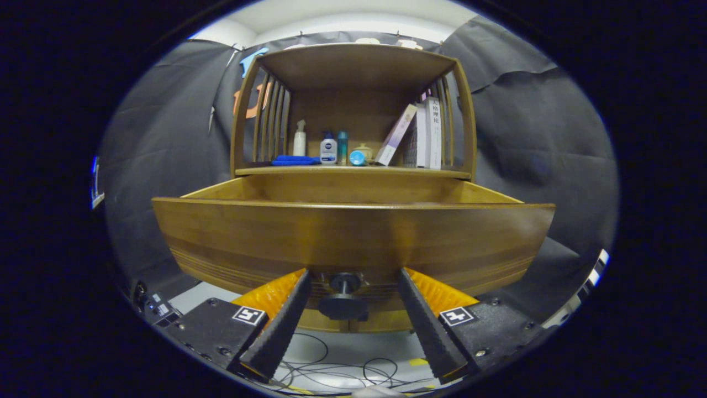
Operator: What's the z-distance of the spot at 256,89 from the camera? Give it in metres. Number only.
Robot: 0.803
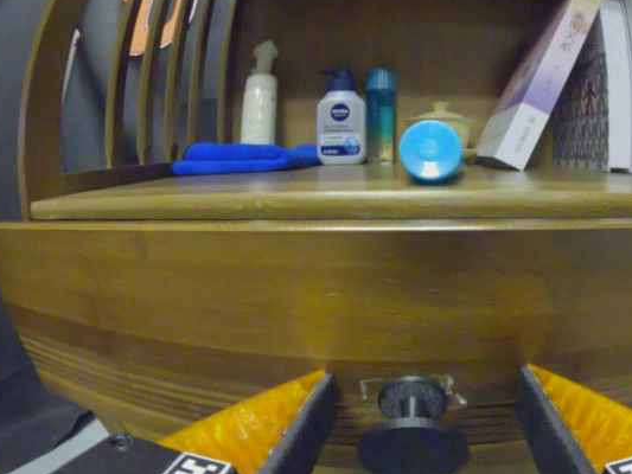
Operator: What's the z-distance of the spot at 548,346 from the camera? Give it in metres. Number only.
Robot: 0.119
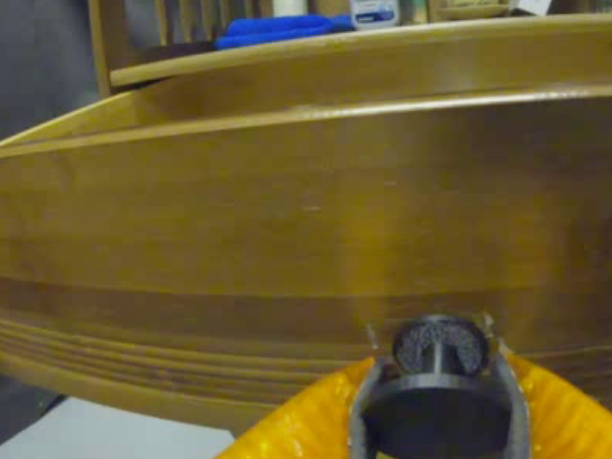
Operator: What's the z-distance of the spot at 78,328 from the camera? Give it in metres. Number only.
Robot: 0.218
